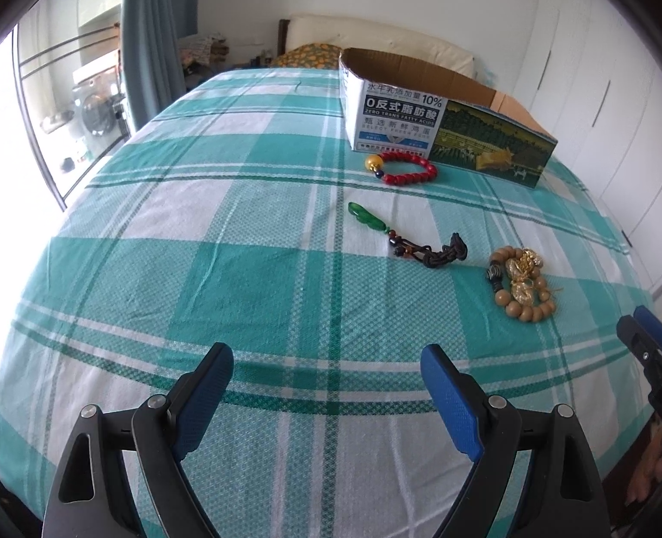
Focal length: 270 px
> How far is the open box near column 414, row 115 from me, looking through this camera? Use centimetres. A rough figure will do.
I'd say 22 centimetres.
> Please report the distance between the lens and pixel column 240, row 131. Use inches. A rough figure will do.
11 inches, roughly.
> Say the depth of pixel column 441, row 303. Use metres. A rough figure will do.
Roughly 0.15 metres.
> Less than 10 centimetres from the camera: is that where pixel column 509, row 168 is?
No
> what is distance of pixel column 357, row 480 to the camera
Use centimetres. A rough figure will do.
9 centimetres, roughly.
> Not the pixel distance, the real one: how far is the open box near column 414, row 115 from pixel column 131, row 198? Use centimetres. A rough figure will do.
Estimated: 28 centimetres.
